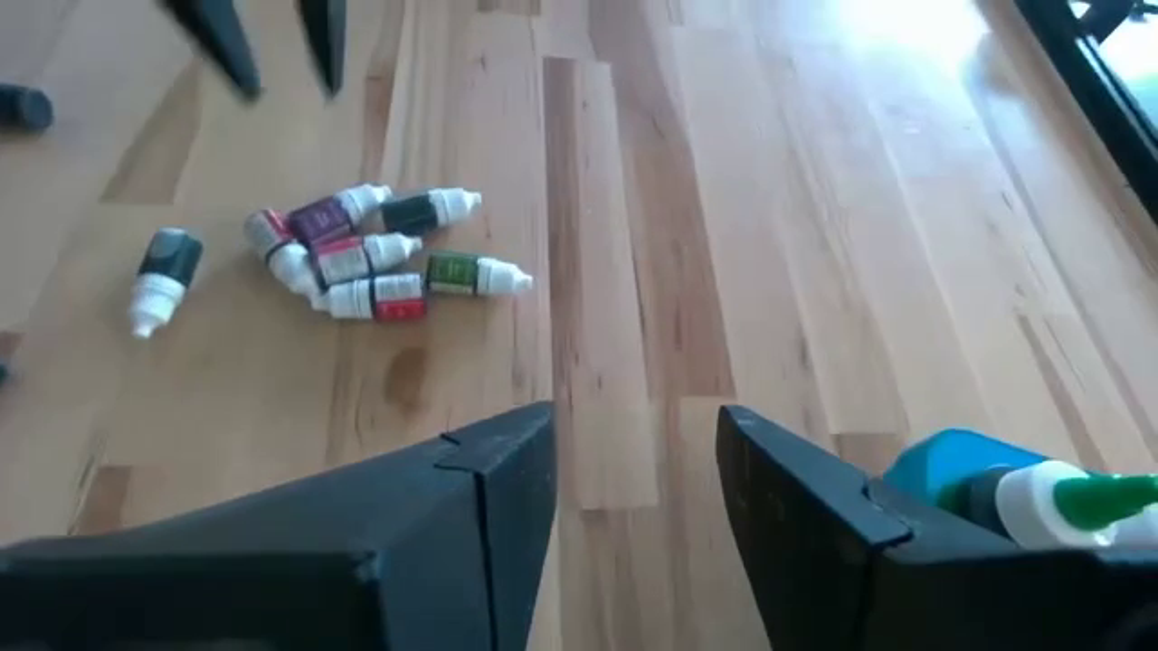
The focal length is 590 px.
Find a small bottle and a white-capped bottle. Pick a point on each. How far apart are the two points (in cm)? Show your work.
Small bottle: pixel (170, 261), depth ≈ 25.4 cm
White-capped bottle: pixel (351, 259), depth ≈ 26.7 cm
Offset in the image plane ≈ 7.4 cm
Depth offset = 26.7 - 25.4 = 1.3 cm
Total distance = sqrt(offset in the image plane^2 + depth offset^2) = sqrt(7.4^2 + 1.3^2) = 7.5 cm
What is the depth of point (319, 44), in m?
0.215
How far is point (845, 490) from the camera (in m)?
0.071
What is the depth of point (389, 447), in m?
0.248
